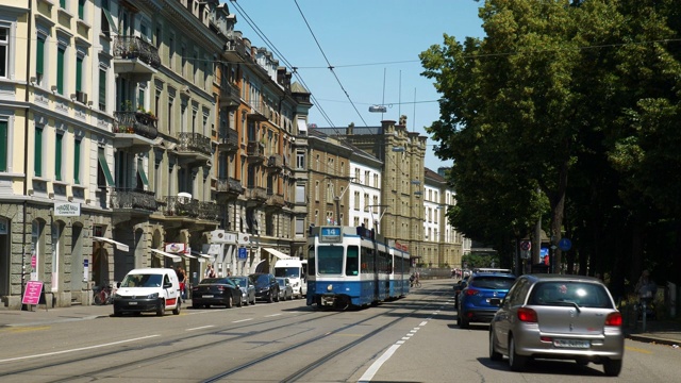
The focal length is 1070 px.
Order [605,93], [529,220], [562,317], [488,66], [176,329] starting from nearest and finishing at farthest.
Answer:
[562,317]
[176,329]
[605,93]
[488,66]
[529,220]

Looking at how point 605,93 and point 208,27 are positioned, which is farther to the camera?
point 208,27

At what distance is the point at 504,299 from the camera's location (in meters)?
18.5

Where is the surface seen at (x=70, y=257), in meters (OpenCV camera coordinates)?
(-10.78, 2.66, 42.91)

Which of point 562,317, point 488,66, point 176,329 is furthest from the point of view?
point 488,66

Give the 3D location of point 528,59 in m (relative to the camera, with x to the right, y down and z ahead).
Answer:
(6.46, -4.55, 36.91)

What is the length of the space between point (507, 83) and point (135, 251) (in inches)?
820

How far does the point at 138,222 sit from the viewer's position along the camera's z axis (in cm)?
5019

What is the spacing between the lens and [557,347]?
16.4 m

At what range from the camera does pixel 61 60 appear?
41.3 meters

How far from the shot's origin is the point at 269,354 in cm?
1908

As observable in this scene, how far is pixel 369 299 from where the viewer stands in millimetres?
45188

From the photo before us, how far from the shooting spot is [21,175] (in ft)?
124

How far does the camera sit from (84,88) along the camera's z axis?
44.0 m

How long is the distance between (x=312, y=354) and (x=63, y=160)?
25.3m

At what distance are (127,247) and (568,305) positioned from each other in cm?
3264

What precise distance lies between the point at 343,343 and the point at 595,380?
7.75m

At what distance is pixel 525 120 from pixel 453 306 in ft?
55.3

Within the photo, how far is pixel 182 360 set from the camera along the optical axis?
57.8 ft

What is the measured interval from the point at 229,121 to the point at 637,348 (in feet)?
160

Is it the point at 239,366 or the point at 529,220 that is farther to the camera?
the point at 529,220

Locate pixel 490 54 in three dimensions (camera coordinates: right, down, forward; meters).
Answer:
(5.65, -5.17, 40.59)

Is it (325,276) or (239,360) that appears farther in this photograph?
(325,276)
